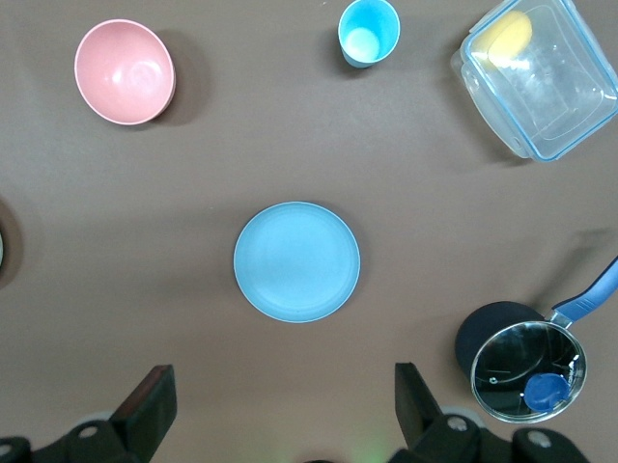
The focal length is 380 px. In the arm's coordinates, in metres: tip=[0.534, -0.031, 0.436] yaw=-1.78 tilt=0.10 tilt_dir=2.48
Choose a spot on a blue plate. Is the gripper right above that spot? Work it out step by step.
Blue plate: at (297, 262)
Going straight down, the gripper lands at: (313, 213)
Gap right in the image ≈ -0.027 m
Gap up in the image ≈ -0.080 m
Image right, in the arm's axes = (cos(yaw), sin(yaw)) = (cos(-1.78), sin(-1.78)) = (-0.208, -0.978)
Image up, in the arm's axes = (-sin(yaw), cos(yaw)) = (0.978, -0.208)
Move = gap right × image right + gap up × image up = -0.027 × (-0.208, -0.978) + (-0.080) × (0.978, -0.208) = (-0.073, 0.043) m
Goal = tip + move = (0.534, -0.031) + (-0.073, 0.043) = (0.461, 0.012) m
Length of the move = √((-0.073)² + 0.043²) = 0.085 m
Lined up (within 0.02 m)? 0.085 ≥ 0.02, so no
